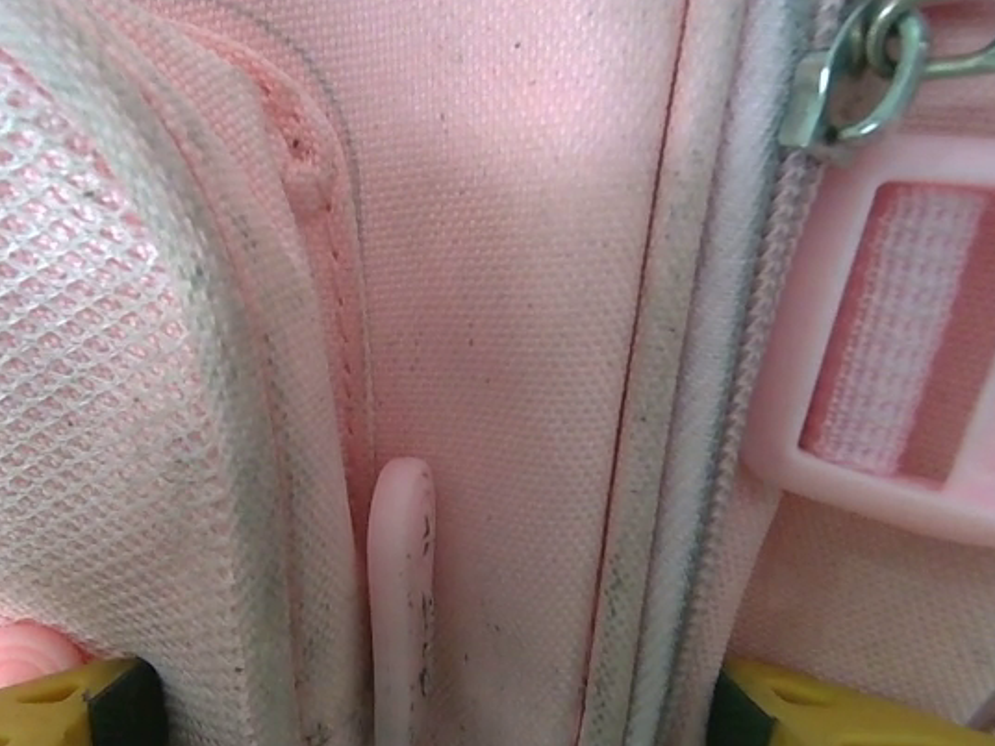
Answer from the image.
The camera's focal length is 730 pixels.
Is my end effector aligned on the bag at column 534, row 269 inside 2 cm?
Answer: No
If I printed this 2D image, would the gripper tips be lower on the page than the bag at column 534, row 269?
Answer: Yes
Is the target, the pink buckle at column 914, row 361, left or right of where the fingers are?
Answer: right
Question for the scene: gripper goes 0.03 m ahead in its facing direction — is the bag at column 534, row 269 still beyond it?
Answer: No
